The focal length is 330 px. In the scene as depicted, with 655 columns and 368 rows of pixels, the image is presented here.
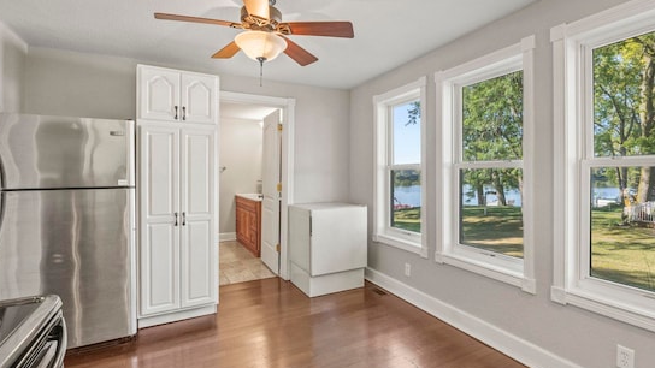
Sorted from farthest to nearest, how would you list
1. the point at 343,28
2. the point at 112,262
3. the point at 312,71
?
the point at 312,71
the point at 112,262
the point at 343,28

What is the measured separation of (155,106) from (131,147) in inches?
17.5

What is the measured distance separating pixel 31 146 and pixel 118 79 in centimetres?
112

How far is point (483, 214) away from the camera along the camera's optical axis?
2.66m

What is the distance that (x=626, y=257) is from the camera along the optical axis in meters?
1.80

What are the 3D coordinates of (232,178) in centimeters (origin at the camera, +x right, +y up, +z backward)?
(-182, 11, -657)

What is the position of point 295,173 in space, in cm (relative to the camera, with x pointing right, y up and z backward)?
(-37, 13, -400)

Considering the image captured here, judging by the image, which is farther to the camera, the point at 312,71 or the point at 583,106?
the point at 312,71

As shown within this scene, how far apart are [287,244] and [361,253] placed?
920 millimetres

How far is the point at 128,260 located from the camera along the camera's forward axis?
2688 millimetres

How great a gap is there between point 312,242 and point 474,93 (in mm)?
2106

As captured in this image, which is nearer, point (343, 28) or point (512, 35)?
point (343, 28)

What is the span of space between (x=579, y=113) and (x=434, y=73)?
1.29m

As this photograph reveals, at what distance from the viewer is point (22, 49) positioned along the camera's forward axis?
2.88 metres

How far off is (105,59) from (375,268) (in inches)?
136

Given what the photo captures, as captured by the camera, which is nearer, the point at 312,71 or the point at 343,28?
the point at 343,28

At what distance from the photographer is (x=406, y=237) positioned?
3564 millimetres

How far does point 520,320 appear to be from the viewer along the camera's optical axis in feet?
7.25

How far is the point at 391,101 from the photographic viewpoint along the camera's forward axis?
3629mm

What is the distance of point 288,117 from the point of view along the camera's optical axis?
3915mm

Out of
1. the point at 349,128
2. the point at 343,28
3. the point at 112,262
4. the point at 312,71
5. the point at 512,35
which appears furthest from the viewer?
the point at 349,128

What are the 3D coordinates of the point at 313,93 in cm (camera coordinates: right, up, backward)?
(-16, 113, -409)

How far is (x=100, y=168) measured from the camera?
2567 mm
